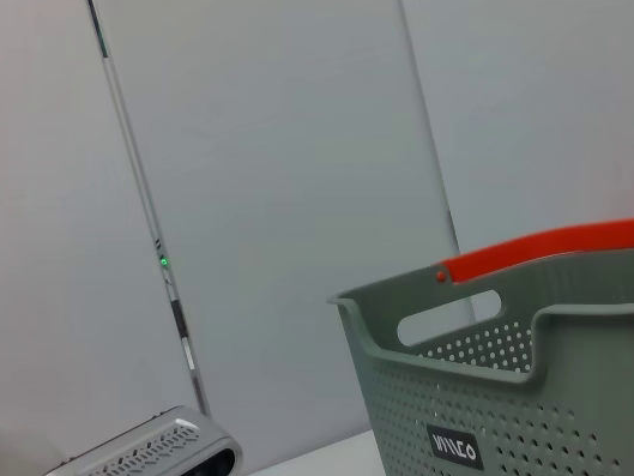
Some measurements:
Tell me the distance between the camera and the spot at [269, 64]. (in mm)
roughly 839 mm
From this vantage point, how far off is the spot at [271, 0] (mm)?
roughly 840 mm
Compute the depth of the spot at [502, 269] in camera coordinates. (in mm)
roughly 671 mm
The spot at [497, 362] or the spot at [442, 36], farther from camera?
the spot at [442, 36]
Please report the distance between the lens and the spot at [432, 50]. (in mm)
roughly 858 mm
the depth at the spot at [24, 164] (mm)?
roughly 764 mm
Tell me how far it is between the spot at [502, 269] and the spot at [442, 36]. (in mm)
roughly 308 mm
